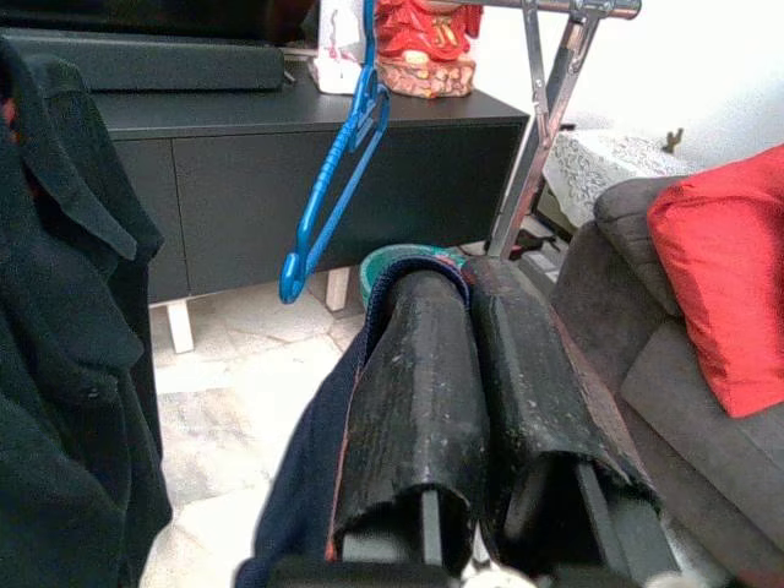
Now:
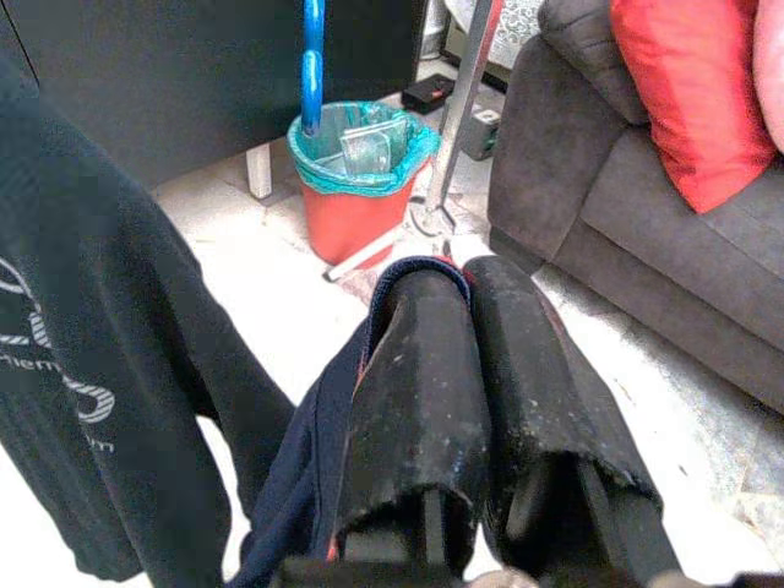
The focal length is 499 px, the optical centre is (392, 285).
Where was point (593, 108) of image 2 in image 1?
[637, 293]
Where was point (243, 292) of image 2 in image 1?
[293, 392]
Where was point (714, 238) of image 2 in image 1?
[749, 447]
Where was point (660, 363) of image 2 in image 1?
[702, 575]
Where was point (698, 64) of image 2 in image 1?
[727, 276]
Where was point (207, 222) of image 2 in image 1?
[282, 323]
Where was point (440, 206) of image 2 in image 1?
hidden
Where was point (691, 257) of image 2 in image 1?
[725, 462]
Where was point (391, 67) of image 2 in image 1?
[469, 223]
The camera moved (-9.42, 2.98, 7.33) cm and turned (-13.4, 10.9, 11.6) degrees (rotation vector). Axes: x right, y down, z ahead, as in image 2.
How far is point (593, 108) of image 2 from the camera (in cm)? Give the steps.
Match in image 1: (637, 293)
Lens distortion: small
Corrected for the turn = (637, 293) rotated by (13.4, -10.9, -11.6) degrees = (520, 140)
Shift in x = 520 - 593 = -73 px
Pixels from centre = 520 - 392 = 128 px
Depth = (focal length · move right - pixels from centre · move ahead) / shift = (499 · (-9.42) - 128 · 7.33) / (-73) = (-4700.58 - 938.24) / (-73) = -5638.82 / (-73) = 77.2 cm
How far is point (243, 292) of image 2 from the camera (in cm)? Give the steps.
Match in image 1: (293, 392)
Lens distortion: small
Corrected for the turn = (293, 392) rotated by (13.4, -10.9, -11.6) degrees = (207, 305)
Shift in x = 207 - 243 = -36 px
Pixels from centre = 207 - 392 = -185 px
Depth = (focal length · move right - pixels from centre · move ahead) / shift = (499 · (-9.42) - (-185) · 7.33) / (-36) = (-4700.58 - (-1356.05)) / (-36) = -3344.53 / (-36) = 92.9 cm
